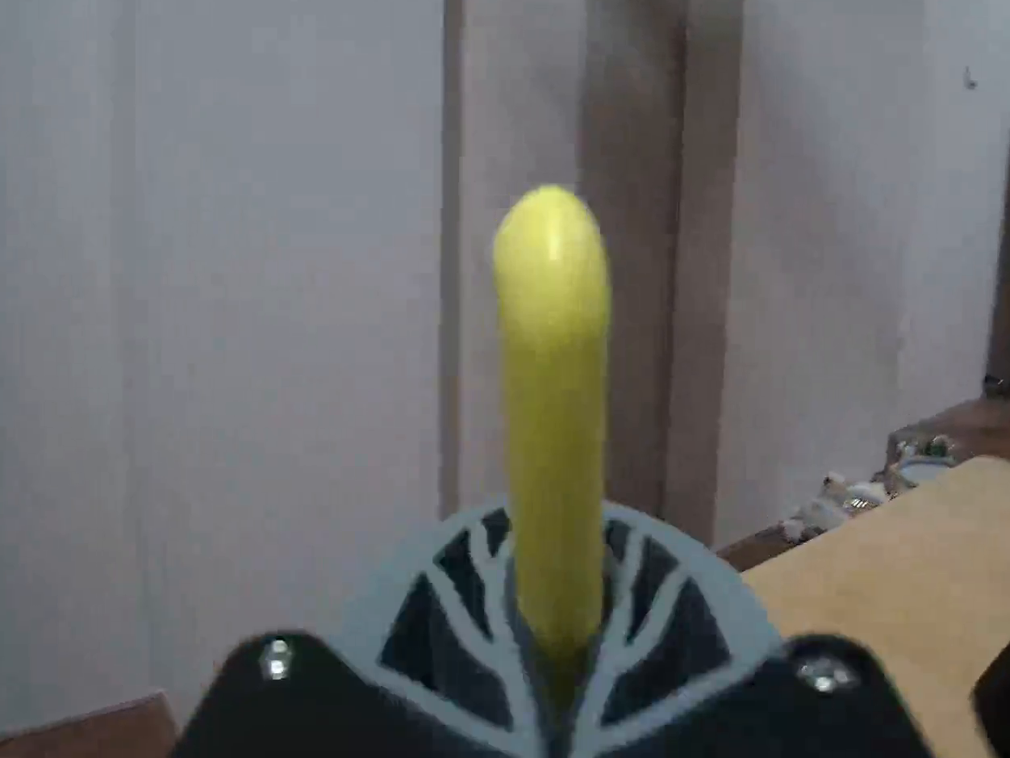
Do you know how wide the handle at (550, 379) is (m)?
0.011 m
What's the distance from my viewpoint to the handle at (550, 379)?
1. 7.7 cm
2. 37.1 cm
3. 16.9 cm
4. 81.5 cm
1
